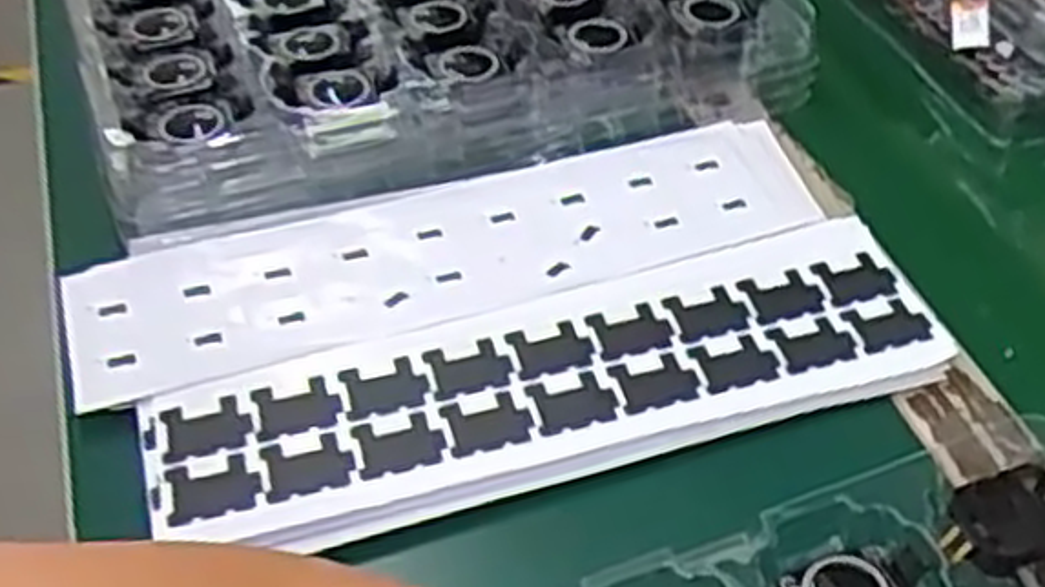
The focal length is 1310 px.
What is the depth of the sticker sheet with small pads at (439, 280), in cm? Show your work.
Opposite edges: (66, 347), (789, 160)
Actual span: about 31.9 cm
Apparent span = sqrt((789 - 66)^2 + (347 - 160)^2) = 747 px
Depth = focal length * actual span / apparent span = 1310 * 31.9 / 747 = 55.9 cm
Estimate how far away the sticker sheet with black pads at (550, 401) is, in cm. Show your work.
Opposite edges: (146, 499), (916, 292)
Actual span: about 30.3 cm
Apparent span = sqrt((916 - 146)^2 + (499 - 292)^2) = 797 px
Depth = focal length * actual span / apparent span = 1310 * 30.3 / 797 = 49.8 cm
